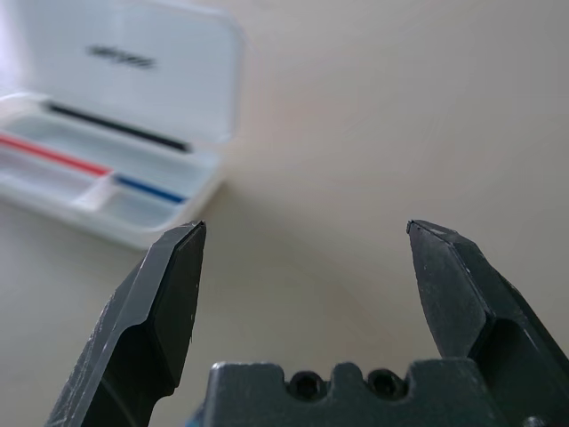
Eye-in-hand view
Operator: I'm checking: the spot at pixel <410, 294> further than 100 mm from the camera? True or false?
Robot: True
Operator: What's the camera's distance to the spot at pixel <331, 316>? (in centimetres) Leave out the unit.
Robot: 18.8
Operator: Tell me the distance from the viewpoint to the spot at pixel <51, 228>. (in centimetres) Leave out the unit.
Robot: 21.6
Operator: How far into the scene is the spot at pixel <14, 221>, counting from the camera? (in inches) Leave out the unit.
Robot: 8.5
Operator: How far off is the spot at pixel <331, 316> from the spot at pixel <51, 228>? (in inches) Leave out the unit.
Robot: 7.0
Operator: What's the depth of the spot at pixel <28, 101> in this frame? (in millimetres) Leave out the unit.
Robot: 281
